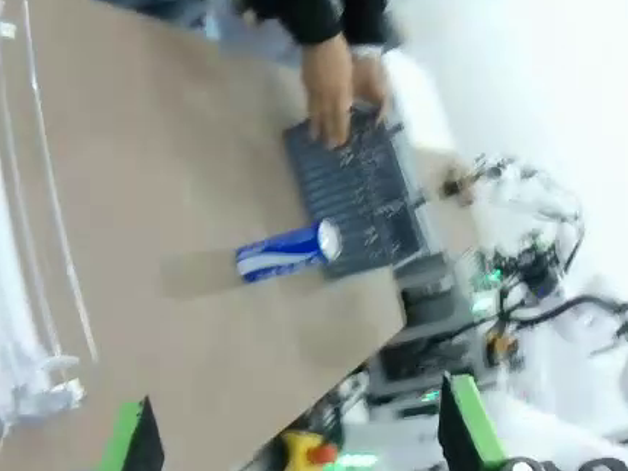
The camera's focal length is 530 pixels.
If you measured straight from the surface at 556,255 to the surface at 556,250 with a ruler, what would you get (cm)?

1.4 cm

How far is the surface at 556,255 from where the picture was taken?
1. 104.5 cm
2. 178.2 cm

1.

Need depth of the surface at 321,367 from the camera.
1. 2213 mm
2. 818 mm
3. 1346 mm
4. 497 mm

2.

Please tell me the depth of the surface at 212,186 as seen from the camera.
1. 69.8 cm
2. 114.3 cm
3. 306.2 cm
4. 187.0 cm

1.

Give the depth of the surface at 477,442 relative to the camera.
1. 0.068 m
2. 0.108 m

2.

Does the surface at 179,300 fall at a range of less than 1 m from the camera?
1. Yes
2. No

1.

